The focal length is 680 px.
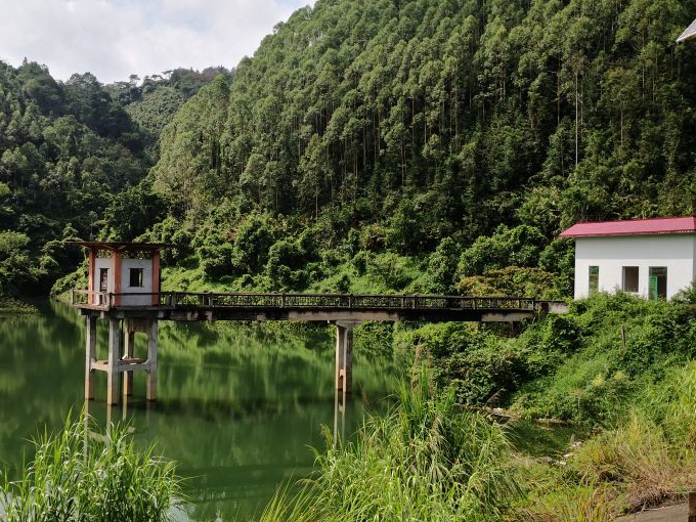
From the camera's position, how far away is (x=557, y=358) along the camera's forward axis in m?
19.4

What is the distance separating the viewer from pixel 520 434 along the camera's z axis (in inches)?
612

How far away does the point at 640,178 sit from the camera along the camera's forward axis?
1371 inches

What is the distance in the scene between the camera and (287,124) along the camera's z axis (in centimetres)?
5311

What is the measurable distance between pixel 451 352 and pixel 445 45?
103ft

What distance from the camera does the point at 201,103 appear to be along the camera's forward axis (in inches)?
2645

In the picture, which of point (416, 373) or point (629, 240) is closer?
point (416, 373)

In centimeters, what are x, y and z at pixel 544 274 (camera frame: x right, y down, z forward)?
(831, 58, 2915)

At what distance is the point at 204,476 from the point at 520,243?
919 inches

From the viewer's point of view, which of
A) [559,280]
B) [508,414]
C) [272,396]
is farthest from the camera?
[559,280]

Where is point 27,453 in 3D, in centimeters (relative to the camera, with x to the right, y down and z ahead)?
(-683, 411, 1437)

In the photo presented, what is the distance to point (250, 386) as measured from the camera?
74.7 feet

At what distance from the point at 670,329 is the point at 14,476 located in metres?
15.8

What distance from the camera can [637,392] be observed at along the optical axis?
1654 centimetres

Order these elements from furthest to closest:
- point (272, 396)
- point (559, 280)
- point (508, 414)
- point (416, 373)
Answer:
point (559, 280), point (272, 396), point (508, 414), point (416, 373)

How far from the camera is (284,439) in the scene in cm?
1660

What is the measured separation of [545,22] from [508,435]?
36.8m

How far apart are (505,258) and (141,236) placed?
108 feet

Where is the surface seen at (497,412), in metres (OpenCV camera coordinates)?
(3.81, 3.87, 17.48)

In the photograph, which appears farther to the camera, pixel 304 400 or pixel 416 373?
pixel 304 400

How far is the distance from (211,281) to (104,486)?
41272mm

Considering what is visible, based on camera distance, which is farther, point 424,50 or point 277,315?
point 424,50

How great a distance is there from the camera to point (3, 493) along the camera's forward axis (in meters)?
5.20
